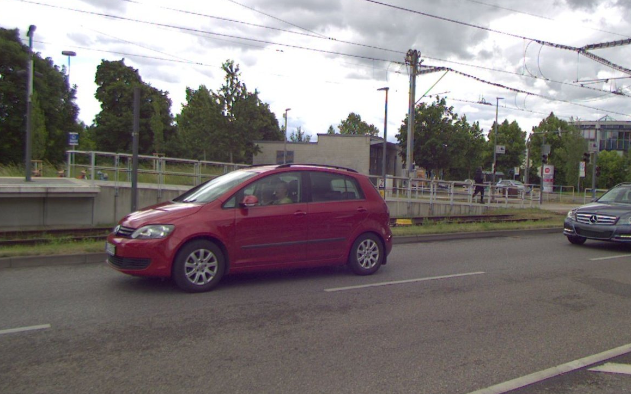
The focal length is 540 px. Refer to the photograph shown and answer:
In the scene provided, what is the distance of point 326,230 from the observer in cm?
756

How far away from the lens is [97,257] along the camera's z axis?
28.0ft

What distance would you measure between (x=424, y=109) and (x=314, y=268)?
112ft

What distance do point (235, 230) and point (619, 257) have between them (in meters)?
7.41

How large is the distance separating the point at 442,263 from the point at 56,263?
5937 millimetres

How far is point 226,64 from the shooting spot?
111 feet

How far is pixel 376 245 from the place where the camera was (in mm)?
8079

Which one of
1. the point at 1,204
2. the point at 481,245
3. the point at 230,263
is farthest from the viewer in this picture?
the point at 1,204

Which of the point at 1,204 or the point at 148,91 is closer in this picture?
the point at 1,204

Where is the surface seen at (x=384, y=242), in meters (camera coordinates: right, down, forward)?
(1.05, 0.67, 8.21)

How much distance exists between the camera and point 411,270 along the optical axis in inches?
317

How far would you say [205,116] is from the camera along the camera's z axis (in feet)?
111

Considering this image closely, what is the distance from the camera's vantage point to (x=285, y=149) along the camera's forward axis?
38.0m

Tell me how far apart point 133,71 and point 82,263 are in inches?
1549

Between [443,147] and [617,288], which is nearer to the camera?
[617,288]

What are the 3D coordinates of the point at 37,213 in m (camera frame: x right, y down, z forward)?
(-7.26, 0.39, 14.21)

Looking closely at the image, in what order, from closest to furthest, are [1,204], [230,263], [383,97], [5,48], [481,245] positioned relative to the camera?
[230,263] < [481,245] < [1,204] < [383,97] < [5,48]

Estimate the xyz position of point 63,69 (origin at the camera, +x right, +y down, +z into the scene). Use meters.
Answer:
(-19.87, -9.68, 42.46)

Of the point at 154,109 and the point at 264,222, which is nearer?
the point at 264,222

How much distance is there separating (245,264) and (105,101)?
1510 inches

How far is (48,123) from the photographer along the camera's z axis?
37476 mm

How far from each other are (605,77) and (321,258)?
801 inches

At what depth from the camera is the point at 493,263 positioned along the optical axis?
891cm
